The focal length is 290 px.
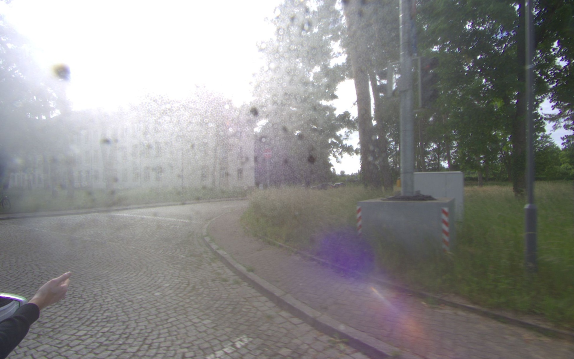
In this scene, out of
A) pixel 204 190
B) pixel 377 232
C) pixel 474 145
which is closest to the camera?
pixel 377 232

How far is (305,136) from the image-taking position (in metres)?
18.9

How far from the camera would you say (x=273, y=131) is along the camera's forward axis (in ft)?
61.8

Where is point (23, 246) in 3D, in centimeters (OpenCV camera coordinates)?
(-659, 147, 734)

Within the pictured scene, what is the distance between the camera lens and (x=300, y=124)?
825 inches

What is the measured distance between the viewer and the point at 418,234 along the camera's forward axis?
4469 millimetres

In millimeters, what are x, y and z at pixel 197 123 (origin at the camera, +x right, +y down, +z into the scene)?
(-13410, -8807, 43824)

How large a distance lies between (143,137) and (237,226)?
1673 inches

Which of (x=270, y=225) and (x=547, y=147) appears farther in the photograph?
(x=547, y=147)

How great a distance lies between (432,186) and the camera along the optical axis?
22.8 ft

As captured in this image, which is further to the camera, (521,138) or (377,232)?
(521,138)

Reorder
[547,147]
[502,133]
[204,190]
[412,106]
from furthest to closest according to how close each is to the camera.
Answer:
[547,147]
[204,190]
[502,133]
[412,106]

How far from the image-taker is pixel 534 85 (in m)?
3.28

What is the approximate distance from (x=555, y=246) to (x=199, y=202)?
74.5ft

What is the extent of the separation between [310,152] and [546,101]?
43.0ft

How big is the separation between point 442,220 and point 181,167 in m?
41.3

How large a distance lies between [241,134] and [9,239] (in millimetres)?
45656

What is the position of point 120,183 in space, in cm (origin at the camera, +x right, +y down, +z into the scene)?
(-2812, -30, 4958)

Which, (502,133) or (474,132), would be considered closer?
(474,132)

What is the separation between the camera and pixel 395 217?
475 cm

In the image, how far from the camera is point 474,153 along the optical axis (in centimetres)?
1536

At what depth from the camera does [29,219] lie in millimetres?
12975

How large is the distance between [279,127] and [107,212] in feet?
36.7
